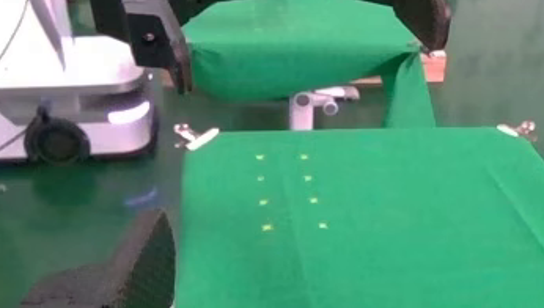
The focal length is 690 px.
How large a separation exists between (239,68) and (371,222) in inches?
27.73

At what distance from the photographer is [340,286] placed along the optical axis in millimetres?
822

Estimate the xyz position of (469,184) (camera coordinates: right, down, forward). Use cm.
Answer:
(29.7, 4.6, 100.4)

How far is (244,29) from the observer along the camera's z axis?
1616 mm

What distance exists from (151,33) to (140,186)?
5.958 ft

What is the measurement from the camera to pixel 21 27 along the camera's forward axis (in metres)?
2.03

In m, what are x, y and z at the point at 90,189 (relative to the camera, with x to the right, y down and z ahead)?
(-0.513, 0.104, 2.030)

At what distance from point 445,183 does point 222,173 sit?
1.106 ft

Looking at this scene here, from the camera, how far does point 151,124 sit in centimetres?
221.6

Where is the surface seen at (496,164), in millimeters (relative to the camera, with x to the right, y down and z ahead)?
(355, 16, 1052)

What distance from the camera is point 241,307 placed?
0.79m

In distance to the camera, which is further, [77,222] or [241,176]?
[77,222]

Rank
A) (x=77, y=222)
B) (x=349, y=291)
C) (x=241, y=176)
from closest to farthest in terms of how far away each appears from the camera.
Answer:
(x=349, y=291) → (x=241, y=176) → (x=77, y=222)

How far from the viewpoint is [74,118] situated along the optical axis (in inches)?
81.90

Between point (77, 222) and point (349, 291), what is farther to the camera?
point (77, 222)

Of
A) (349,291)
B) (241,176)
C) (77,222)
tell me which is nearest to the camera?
(349,291)

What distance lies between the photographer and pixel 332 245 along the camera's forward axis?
2.933ft

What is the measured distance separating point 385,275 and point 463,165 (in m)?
0.30

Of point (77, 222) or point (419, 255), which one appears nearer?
point (419, 255)

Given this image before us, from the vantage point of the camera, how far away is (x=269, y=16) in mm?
1686

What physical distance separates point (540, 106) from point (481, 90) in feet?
0.76

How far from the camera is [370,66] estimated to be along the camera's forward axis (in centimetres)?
156.9

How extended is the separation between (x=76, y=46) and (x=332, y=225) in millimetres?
1554
